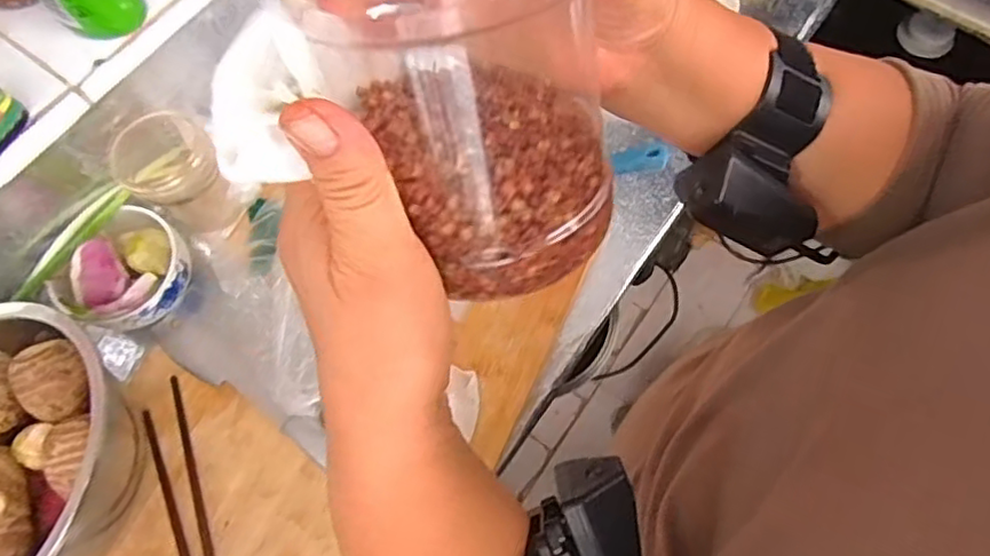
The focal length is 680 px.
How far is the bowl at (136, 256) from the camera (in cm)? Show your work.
Edges: (169, 222), (82, 322)
Physical size: about 11.1 cm
Size in pixels = sqrt((169 - 82)^2 + (322 - 222)^2) = 133 px
Distance = focal length * physical size / size in pixels = 680 * 11.1 / 133 = 56.8 cm
